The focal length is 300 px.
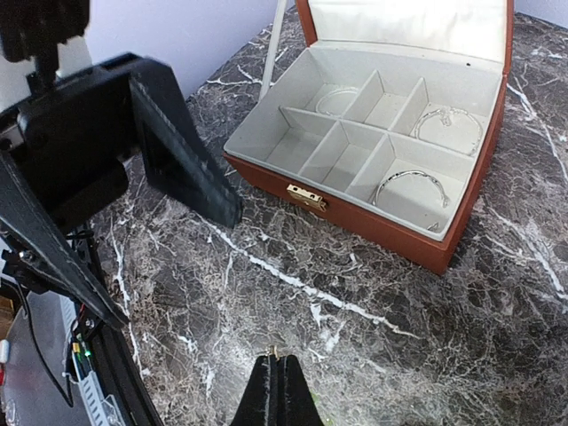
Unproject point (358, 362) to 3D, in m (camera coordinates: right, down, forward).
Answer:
(0.063, 0.114, 0.209)

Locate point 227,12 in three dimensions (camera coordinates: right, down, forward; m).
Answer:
(-0.101, -0.420, 0.537)

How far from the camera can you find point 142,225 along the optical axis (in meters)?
0.414

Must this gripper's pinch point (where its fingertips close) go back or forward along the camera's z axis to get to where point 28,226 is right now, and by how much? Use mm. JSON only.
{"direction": "back", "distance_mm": 17}

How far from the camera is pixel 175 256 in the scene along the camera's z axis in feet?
1.153

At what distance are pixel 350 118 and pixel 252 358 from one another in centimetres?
24.8

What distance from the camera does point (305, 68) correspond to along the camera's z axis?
1.105 ft

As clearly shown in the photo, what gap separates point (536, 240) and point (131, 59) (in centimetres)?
30.0

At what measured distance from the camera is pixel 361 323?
0.223m

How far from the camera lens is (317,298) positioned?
25.0 centimetres

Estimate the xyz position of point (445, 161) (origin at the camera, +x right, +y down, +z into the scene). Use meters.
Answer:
(0.145, -0.044, 0.229)

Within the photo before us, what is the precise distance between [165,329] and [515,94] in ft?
1.517

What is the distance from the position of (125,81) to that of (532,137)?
32.6 cm

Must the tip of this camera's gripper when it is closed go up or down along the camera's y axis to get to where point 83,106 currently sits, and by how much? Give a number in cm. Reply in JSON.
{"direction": "up", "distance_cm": 9.6}

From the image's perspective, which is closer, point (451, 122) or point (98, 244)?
point (451, 122)

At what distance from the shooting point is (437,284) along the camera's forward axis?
0.683 ft

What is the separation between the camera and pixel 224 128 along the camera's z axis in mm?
430

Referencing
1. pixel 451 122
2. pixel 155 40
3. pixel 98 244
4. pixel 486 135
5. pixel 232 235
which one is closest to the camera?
pixel 486 135

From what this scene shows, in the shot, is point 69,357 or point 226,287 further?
point 69,357

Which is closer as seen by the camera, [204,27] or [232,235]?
[232,235]

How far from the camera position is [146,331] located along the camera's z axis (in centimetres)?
31.8

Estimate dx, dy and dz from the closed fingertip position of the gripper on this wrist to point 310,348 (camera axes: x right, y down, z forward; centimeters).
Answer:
(2.8, 5.8, 13.8)

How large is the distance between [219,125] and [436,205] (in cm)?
32.5

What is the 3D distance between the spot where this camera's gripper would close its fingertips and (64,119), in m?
0.124

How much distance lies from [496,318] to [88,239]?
575 mm

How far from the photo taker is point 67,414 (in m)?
0.314

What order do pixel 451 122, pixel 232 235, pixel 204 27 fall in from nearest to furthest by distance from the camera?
pixel 451 122
pixel 232 235
pixel 204 27
